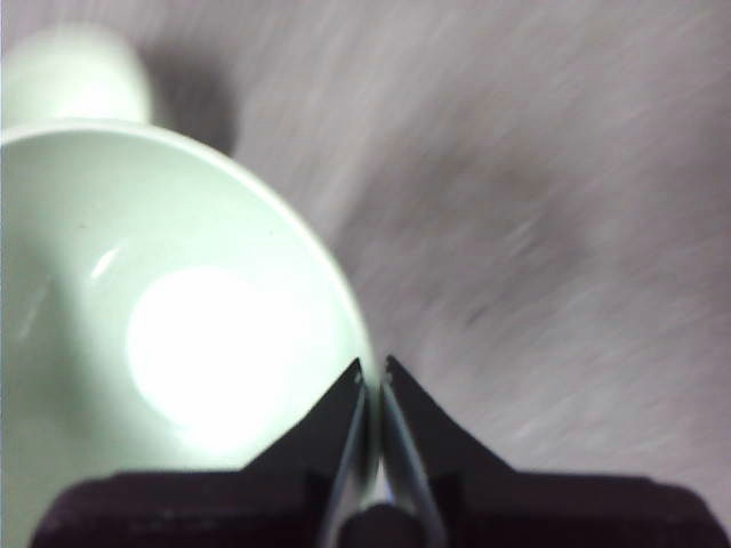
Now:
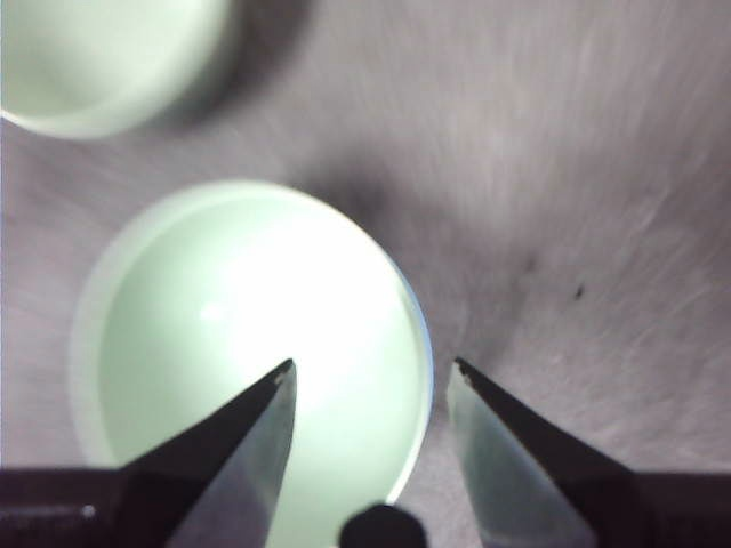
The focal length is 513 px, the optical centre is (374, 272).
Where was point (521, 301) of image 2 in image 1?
[431, 331]
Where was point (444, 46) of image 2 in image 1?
[339, 131]
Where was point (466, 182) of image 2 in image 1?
[372, 237]
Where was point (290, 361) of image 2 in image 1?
on the gripper
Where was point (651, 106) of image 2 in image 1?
[509, 149]
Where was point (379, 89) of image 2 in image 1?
[294, 175]
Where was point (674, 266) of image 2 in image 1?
[553, 280]
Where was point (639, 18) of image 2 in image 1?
[487, 80]
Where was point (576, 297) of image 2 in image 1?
[475, 320]
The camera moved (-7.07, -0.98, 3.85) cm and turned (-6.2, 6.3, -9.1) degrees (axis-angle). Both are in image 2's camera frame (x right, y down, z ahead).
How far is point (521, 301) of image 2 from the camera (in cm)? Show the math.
In image 1: (431, 331)
Lens distortion: small
With the camera's turn undone = (431, 331) rotated by (6.2, -6.3, 9.1) degrees = (369, 279)
Disparity in x = 369 - 521 = -152 px
Pixels from centre = 369 - 374 = -5 px
Depth = (focal length * move right - pixels from centre * move ahead) / disparity = (513 * (-7.07) - (-5) * 3.85) / (-152) = (-3626.91 - (-19.25)) / (-152) = -3607.66 / (-152) = 23.7 cm
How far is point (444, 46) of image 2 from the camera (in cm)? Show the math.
In image 1: (339, 131)
Lens distortion: small
With the camera's turn undone = (339, 131) rotated by (6.2, -6.3, 9.1) degrees = (308, 59)
Disparity in x = 308 - 444 = -136 px
Pixels from centre = 308 - 374 = -66 px
Depth = (focal length * move right - pixels from centre * move ahead) / disparity = (513 * (-7.07) - (-66) * 3.85) / (-136) = (-3626.91 - (-254.1)) / (-136) = -3372.81 / (-136) = 24.8 cm
